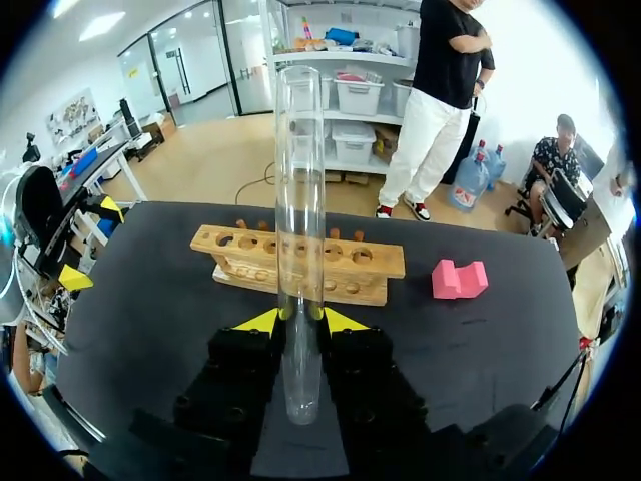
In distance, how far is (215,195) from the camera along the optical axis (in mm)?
1665

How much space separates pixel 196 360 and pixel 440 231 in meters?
0.426

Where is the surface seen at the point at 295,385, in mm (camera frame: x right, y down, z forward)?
(-6, 76, 86)

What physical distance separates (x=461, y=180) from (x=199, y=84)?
4530 mm

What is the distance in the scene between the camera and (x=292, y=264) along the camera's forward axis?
0.286 ft

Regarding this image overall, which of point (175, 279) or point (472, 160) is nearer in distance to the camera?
point (175, 279)

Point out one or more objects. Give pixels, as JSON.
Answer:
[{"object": "clear glass test tube", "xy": [300, 191]}]

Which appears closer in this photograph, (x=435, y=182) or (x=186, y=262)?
(x=186, y=262)

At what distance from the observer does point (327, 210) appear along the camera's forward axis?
1430mm

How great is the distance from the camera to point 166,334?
23.1 cm

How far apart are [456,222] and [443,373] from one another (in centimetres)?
141.6

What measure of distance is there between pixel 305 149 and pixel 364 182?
156.5 centimetres

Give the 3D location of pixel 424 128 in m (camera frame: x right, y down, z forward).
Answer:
(0.562, -0.510, 0.823)

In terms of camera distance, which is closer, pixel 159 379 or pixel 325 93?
pixel 159 379

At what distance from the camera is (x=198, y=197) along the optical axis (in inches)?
66.00

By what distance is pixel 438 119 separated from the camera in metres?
0.760

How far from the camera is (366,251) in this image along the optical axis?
8.22 inches

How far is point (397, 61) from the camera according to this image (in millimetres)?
832
